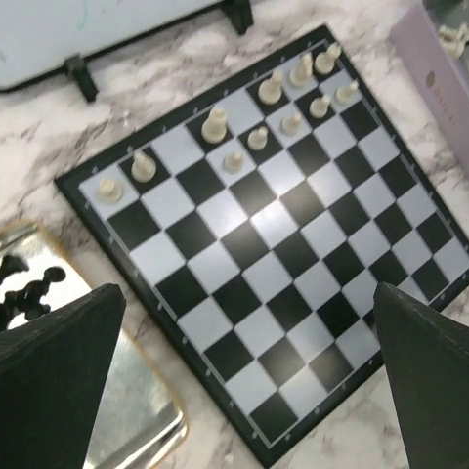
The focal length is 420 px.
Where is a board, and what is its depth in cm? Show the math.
Position in the image: (278, 224)
Opposite edges: (188, 102), (380, 365)
Size in pixels = sqrt((380 - 188)^2 + (365 - 102)^2) = 326 px
Real size ≈ 28.1 cm
Depth = focal length * real size / size in pixels = 420 * 28.1 / 326 = 36.2 cm
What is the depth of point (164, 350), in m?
0.342
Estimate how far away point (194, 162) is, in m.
0.349
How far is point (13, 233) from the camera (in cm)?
32.2
